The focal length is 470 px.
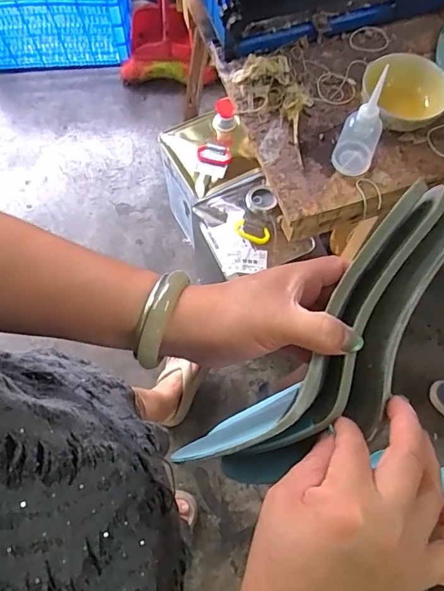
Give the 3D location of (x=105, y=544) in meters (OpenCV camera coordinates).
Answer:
(-0.062, 0.134, 0.251)

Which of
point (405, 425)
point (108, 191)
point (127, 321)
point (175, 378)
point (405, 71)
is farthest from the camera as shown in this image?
point (108, 191)

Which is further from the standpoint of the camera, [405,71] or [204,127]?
[204,127]

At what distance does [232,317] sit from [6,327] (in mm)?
155

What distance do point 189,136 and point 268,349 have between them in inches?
43.00

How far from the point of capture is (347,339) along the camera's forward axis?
0.281 m

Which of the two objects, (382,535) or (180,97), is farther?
(180,97)

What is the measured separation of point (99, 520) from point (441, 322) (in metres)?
1.385

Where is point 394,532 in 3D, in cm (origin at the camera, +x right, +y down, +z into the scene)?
(8.2, 11.2, 22.1)

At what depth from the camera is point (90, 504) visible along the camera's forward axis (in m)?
0.245

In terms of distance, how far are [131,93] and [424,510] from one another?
180.6 cm

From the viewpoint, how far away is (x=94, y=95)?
1751mm

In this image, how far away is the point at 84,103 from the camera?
5.717 ft

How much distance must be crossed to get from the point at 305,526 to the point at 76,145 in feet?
5.532

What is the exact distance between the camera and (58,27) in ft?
5.444

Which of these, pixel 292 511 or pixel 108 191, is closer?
pixel 292 511

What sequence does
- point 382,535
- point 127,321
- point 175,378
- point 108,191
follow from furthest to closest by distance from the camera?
point 108,191, point 175,378, point 127,321, point 382,535

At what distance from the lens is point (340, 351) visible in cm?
28.0

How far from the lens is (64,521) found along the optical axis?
0.716 ft

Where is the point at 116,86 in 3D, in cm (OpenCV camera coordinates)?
(-39.7, -78.9, 175.9)

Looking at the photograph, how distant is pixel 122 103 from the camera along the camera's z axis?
5.703 ft

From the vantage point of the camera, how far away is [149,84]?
70.59 inches

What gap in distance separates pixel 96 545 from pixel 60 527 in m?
0.036
